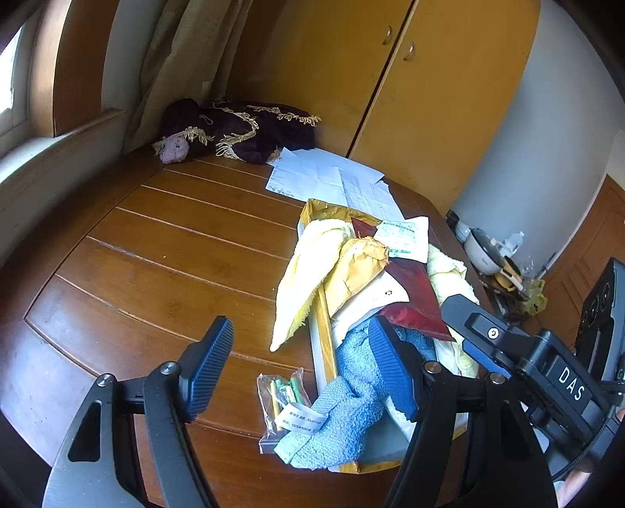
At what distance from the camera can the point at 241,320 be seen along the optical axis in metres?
0.20

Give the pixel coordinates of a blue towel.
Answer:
(352, 391)

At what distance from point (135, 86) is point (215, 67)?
0.20 meters

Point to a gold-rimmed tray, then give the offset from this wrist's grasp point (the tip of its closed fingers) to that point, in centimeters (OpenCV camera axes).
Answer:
(322, 324), offset (1.8, 1.7, 4.8)

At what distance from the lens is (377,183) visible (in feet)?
1.94

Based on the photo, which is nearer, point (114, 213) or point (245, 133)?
point (114, 213)

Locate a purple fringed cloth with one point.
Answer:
(242, 129)

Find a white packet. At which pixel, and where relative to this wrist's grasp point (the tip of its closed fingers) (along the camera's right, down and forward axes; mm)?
(402, 238), offset (103, -52, 96)

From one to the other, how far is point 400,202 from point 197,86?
547mm

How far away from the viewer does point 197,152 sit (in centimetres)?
38.6

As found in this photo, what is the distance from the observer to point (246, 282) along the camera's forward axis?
235 mm

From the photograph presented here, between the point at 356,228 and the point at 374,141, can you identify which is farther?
the point at 374,141

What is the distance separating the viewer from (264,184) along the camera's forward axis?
393mm

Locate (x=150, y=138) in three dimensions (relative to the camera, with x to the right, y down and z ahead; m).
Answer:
(-0.292, -0.229, 0.362)

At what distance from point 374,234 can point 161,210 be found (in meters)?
0.26

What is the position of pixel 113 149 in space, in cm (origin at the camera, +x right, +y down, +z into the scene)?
(-34.6, -19.8, 31.4)

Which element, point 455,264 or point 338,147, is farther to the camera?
point 338,147

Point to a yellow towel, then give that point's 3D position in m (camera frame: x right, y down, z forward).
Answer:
[309,274], at (0.007, 0.014, 0.186)

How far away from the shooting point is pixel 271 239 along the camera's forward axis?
0.29 meters

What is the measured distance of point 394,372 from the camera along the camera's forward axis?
8.1 cm

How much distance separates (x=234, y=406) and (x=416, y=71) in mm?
759

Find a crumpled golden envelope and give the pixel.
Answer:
(359, 270)

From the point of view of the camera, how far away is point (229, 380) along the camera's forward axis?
161mm
